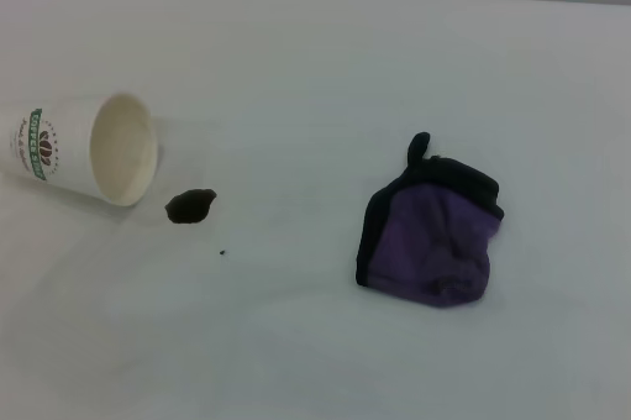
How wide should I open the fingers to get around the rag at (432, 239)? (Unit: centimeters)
Close to 10.2 cm.
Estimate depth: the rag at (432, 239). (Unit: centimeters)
Close to 56.3 cm.
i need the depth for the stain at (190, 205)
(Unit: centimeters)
The camera is 61.7 cm from the stain at (190, 205).
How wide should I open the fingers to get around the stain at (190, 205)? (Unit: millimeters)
I'd estimate 37 mm.
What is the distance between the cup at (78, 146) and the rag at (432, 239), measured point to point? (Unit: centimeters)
Around 27.2 cm.
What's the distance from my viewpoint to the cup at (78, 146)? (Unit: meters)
Depth: 0.562 m.
